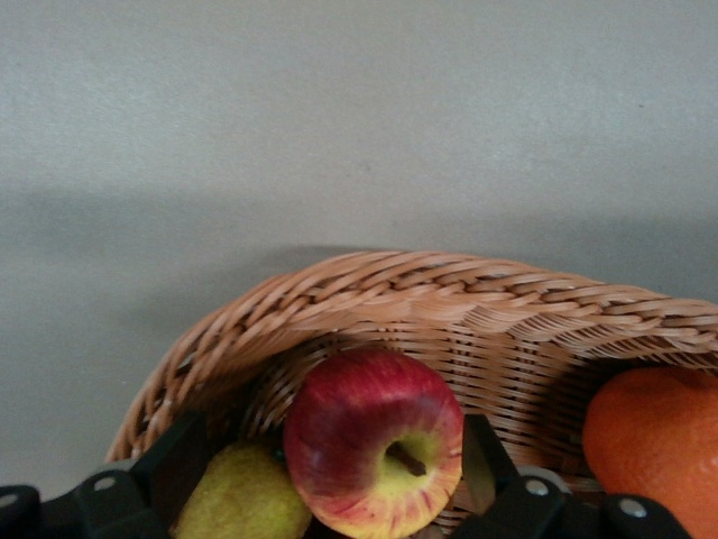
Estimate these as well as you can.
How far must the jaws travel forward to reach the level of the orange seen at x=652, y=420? 12 millimeters
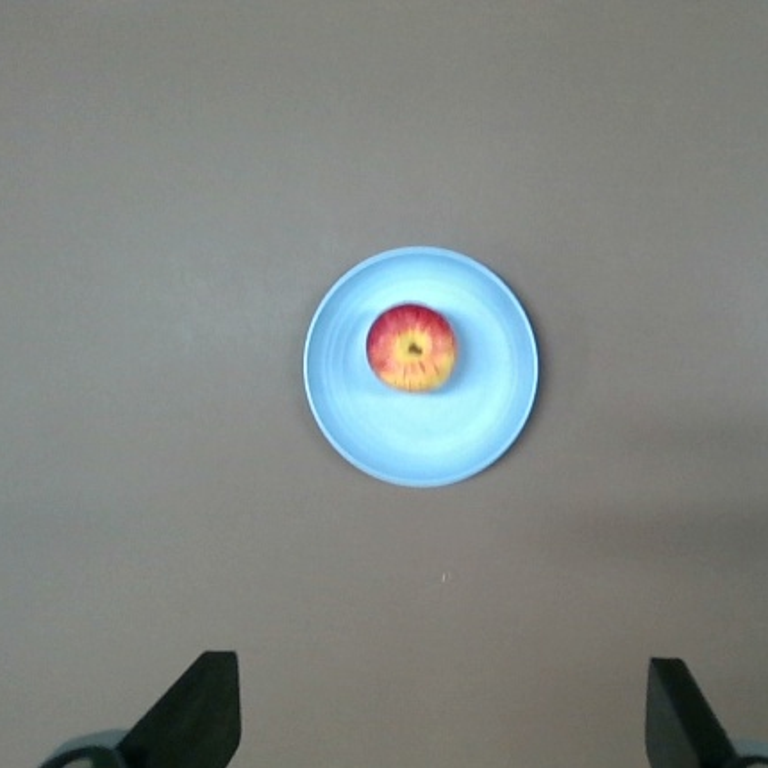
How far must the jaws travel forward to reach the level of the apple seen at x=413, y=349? 389 millimeters
